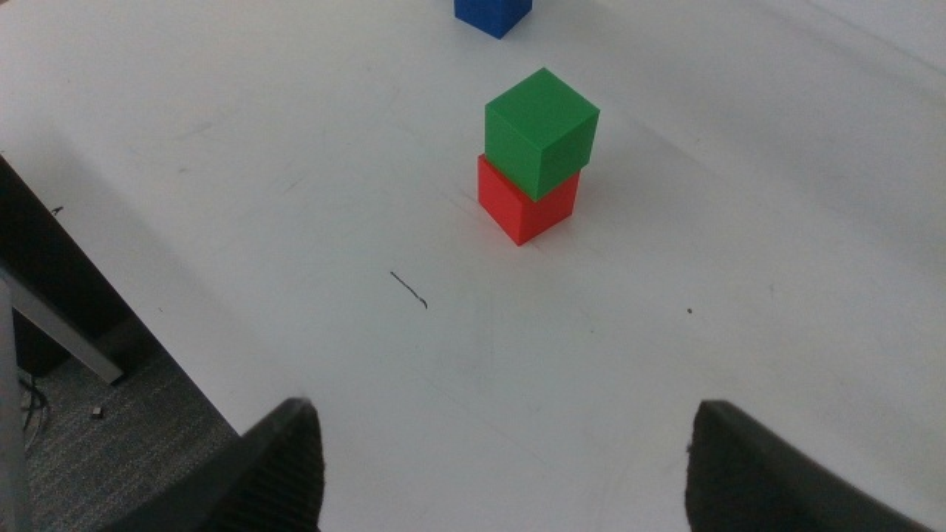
If y increases upward from the bottom of the image, is the y of the red cube located at x=523, y=216 minus the y of the green cube located at x=540, y=116 negative or positive?
Answer: negative
Suppose the image is rotated 180 degrees. Which of the green cube located at x=540, y=116 or the red cube located at x=523, y=216 would end up nearer the bottom edge?
Answer: the green cube
